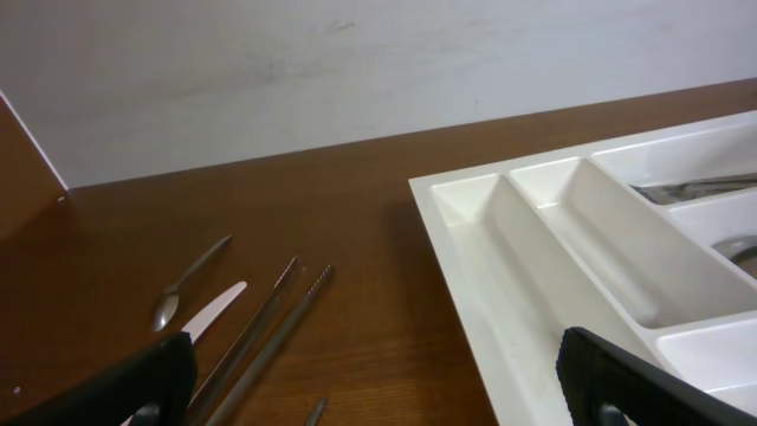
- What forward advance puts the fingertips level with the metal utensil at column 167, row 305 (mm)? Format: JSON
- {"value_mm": 212}
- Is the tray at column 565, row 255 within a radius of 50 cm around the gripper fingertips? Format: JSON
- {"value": true}
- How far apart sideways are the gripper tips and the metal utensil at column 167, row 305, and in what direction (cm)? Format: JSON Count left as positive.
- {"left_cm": 19.9}
